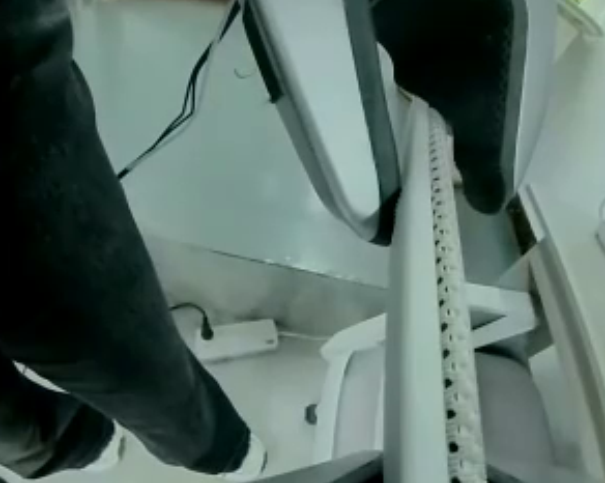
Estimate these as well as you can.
- How far away does the point at (x=409, y=181) sit from the point where this was shot in inches?
- 3.8 inches
- What's the range from the camera to the point at (x=500, y=224) in inches?
- 41.0 inches
- Which has the larger depth value, the point at (x=574, y=309) or the point at (x=481, y=175)?
- the point at (x=574, y=309)
